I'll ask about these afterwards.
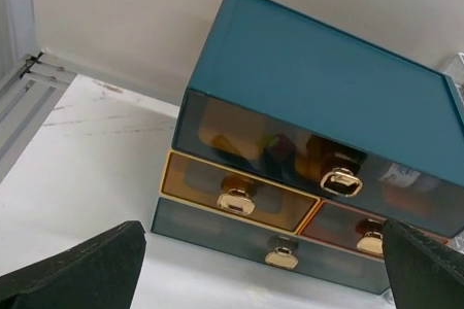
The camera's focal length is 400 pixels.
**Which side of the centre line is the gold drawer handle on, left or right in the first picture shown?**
right

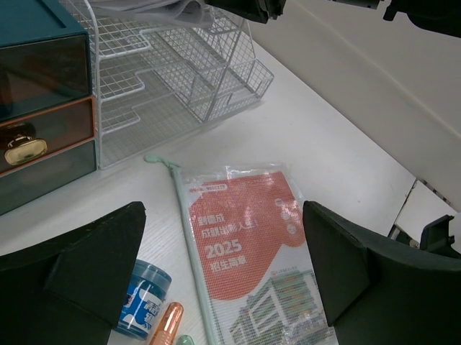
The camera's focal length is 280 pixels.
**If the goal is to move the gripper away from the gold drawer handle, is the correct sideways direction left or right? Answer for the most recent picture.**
right

